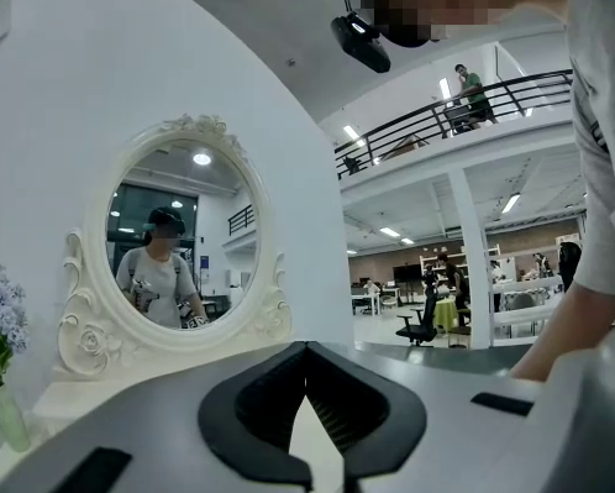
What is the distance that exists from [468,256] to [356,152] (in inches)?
107.92

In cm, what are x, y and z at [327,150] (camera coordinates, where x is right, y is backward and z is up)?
(15.0, -126.1, 70.0)

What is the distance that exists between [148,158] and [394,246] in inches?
260.70

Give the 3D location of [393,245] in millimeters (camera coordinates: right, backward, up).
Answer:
(2929, -6042, 47)

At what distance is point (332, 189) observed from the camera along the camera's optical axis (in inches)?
45.96

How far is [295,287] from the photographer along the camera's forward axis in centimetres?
70.0

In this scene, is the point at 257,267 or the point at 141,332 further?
the point at 257,267

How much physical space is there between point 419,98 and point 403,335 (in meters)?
4.87

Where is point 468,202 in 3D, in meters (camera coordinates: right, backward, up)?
(2.179, -2.041, 0.607)

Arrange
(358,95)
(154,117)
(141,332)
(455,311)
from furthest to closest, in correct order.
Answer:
(358,95), (455,311), (154,117), (141,332)

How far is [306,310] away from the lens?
726 millimetres

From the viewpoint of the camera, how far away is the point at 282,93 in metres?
0.94

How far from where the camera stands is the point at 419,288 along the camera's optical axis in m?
5.70

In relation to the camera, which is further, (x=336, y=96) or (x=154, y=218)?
(x=336, y=96)

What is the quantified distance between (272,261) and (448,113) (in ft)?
12.68

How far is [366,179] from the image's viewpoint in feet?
9.84

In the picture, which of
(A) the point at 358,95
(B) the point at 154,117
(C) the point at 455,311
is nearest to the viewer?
(B) the point at 154,117

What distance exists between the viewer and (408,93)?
316.1 cm

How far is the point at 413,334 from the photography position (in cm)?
242.6

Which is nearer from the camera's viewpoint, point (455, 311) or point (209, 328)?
point (209, 328)

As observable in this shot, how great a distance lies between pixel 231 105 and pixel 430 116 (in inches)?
137.48

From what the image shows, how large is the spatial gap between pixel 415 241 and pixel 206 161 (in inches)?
268.53

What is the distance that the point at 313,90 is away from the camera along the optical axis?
3427mm
